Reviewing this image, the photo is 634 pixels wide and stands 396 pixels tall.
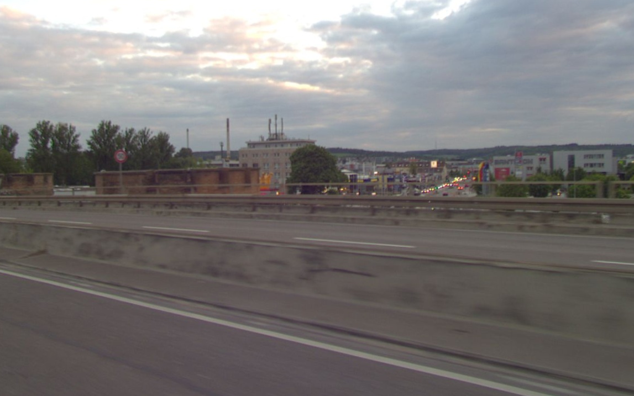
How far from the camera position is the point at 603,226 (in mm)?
12893

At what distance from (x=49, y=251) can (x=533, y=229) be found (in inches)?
428

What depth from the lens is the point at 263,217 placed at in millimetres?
18962

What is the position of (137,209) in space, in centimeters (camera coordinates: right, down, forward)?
(-815, 51, 2447)

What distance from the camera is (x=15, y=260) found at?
1030 cm

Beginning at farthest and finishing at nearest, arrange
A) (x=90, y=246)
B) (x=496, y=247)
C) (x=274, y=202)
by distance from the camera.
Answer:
(x=274, y=202), (x=496, y=247), (x=90, y=246)

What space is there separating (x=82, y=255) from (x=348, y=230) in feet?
24.1

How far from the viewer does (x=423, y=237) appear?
12848 millimetres

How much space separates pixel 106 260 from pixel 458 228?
9.15m

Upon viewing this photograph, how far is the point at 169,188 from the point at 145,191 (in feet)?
18.1

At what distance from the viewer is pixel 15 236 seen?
11569 millimetres

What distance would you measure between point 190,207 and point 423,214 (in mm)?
10281

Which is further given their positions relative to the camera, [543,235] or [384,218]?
[384,218]

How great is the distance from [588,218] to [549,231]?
1028 mm

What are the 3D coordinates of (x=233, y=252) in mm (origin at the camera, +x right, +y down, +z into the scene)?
(-1136, 718, 7425)

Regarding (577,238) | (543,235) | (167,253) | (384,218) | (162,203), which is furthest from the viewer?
(162,203)

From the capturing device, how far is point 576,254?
9.79 metres

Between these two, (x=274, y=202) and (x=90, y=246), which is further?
(x=274, y=202)

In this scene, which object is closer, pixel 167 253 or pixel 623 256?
pixel 167 253

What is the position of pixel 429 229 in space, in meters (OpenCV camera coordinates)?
(2.92, 0.80, 14.93)

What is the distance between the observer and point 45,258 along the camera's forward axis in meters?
10.2

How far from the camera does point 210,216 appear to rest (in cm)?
2063

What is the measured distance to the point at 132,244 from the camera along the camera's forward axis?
29.1ft
